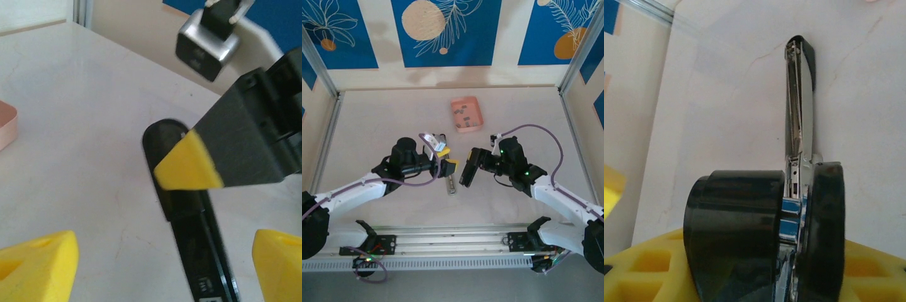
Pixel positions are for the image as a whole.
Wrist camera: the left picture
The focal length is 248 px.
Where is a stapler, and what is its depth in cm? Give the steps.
Position in the image: (197, 251)
Edges: (168, 221), (212, 207)
Size in pixels = sqrt((212 - 168)^2 + (221 - 207)^2) = 46 px
Actual size ≈ 2.9 cm
Depth = focal length * actual size / size in pixels = 248 * 2.9 / 46 = 15.6 cm
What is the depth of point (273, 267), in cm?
7.9
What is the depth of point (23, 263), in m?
0.068
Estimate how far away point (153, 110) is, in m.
0.500
